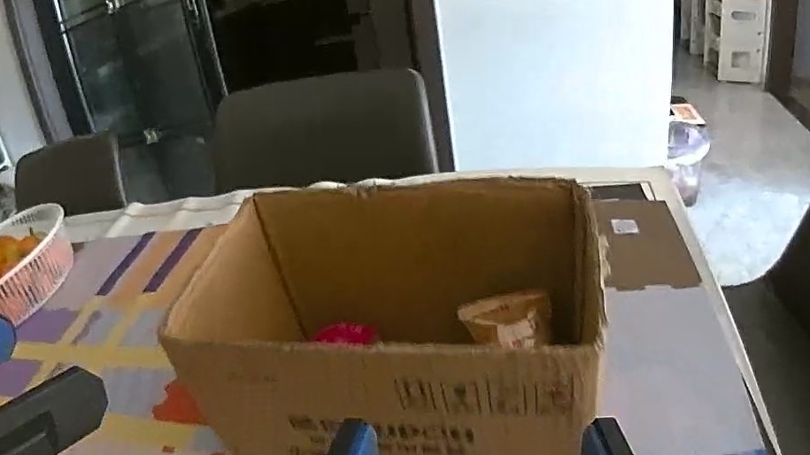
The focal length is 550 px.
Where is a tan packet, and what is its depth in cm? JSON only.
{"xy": [507, 320], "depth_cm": 37.2}
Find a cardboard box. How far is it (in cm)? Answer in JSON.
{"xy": [401, 375], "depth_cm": 24.2}
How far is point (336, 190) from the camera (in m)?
0.349
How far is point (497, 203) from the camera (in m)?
0.347
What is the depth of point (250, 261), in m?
0.361
